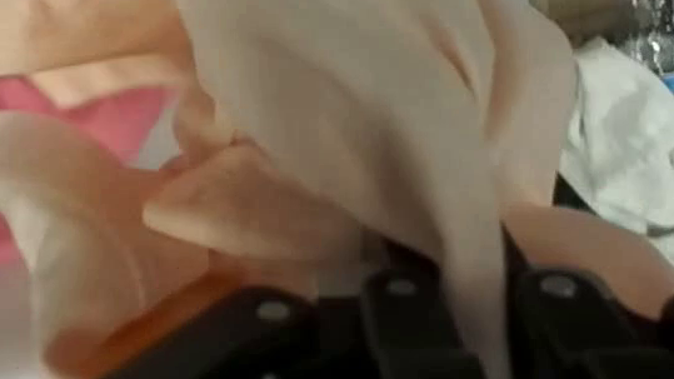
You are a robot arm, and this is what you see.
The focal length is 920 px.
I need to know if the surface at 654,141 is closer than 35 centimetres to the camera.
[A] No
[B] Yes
A
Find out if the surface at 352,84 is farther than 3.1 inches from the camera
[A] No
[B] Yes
B
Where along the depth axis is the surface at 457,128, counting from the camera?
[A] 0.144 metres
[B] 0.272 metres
A
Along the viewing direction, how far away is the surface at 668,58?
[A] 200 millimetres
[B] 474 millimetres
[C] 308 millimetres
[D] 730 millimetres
D
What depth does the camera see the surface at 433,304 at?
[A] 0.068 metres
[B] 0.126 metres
B
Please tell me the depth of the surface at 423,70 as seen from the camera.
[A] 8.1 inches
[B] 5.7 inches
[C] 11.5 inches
B
